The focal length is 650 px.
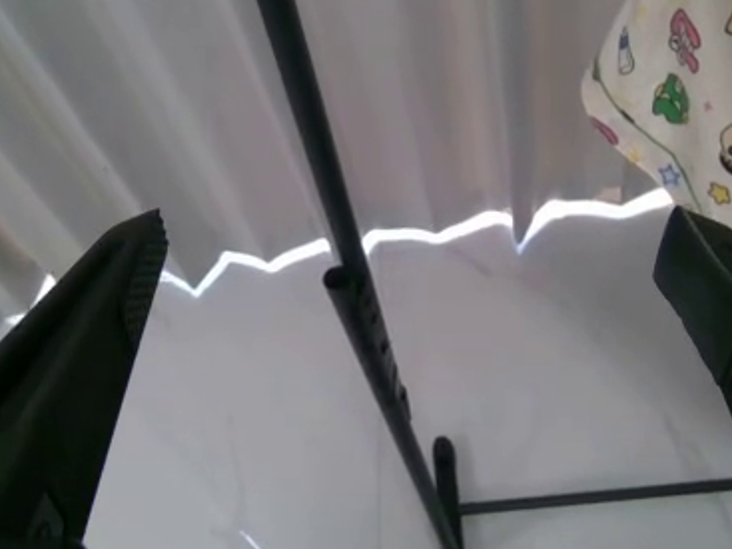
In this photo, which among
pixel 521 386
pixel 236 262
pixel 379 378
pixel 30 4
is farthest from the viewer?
pixel 236 262

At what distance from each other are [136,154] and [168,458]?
0.609m

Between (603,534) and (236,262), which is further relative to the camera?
(236,262)

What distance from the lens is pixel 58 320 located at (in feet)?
0.504

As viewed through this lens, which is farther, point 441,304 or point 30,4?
point 441,304

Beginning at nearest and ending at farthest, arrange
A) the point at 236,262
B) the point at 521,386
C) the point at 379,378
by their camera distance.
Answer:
the point at 379,378, the point at 521,386, the point at 236,262

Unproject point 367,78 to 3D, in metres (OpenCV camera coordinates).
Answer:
(0.006, -0.358, 1.170)

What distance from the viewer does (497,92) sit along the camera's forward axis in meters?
1.174

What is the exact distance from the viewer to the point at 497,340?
1.297 meters

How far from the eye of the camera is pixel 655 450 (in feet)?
3.653

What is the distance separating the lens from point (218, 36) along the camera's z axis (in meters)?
1.090

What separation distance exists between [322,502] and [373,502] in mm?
95

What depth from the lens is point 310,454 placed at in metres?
1.233

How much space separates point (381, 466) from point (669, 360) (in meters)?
0.567

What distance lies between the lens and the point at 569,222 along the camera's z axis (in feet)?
4.697

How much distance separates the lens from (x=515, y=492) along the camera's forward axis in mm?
1114

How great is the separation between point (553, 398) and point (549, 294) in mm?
233

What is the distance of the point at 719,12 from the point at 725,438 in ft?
2.834

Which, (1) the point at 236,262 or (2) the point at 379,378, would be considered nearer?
(2) the point at 379,378

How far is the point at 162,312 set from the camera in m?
1.498

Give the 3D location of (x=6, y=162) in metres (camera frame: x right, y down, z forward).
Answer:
(-0.729, -0.228, 1.292)

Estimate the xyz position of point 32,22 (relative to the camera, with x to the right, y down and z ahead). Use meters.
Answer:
(-0.557, -0.422, 1.054)

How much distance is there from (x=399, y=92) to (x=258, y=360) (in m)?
0.624
